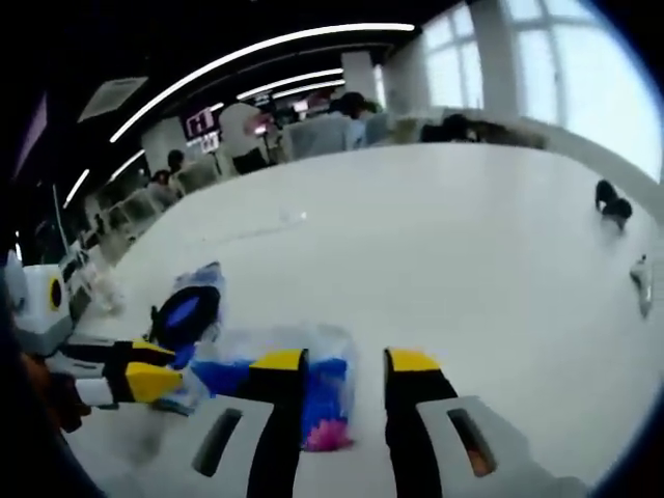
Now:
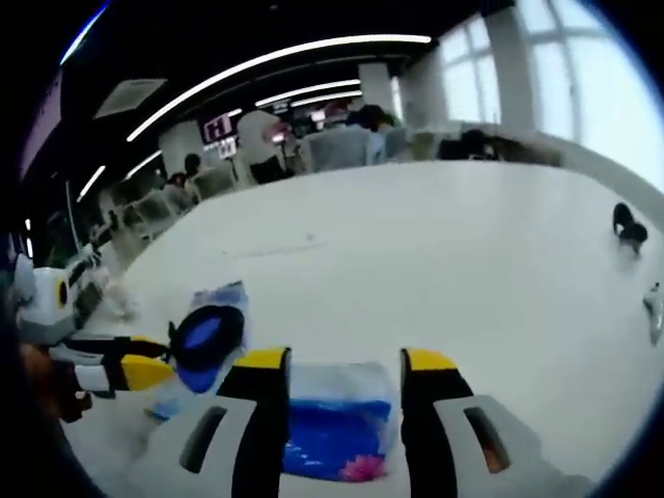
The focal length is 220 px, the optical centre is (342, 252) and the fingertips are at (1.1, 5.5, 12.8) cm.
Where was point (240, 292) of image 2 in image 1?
[217, 272]
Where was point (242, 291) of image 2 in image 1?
[219, 271]
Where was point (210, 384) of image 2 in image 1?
[187, 360]
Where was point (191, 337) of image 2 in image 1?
[172, 318]
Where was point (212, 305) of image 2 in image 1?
[192, 286]
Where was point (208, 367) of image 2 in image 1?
[186, 344]
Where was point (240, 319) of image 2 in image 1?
[217, 296]
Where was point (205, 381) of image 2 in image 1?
[183, 357]
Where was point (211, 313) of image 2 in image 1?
[190, 294]
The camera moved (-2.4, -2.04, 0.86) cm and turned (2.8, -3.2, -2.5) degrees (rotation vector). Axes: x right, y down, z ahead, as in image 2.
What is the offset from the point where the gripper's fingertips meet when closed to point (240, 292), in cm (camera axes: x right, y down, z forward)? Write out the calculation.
Same point in image 1: (217, 272)
Lens distortion: too large to triangulate
Depth by eye ≈ 28.1 cm
Right of the camera ≈ -14.3 cm
Down from the camera ≈ 5.5 cm
Offset = (right, down, depth) - fingertips = (-14.3, 5.5, 28.1) - (1.1, 5.5, 12.8) = (-15.4, 0.0, 15.3) cm
Between the fingers? no
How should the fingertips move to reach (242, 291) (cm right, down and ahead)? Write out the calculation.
Same point in image 1: (219, 271)
Lens distortion: too large to triangulate
Depth by eye ≈ 28.3 cm
Right of the camera ≈ -14.1 cm
Down from the camera ≈ 5.3 cm
Offset = (right, down, depth) - fingertips = (-14.1, 5.3, 28.3) - (1.1, 5.5, 12.8) = (-15.2, -0.2, 15.5) cm
Between the fingers? no
